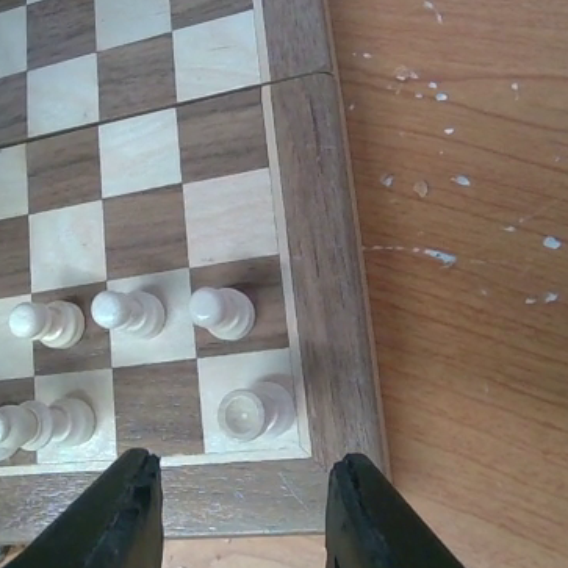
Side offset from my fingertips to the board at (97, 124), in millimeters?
left by 56 mm

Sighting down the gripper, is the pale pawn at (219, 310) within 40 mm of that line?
yes

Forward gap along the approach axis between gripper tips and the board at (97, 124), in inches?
~6.0 in

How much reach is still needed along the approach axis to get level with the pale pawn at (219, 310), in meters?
~0.077 m

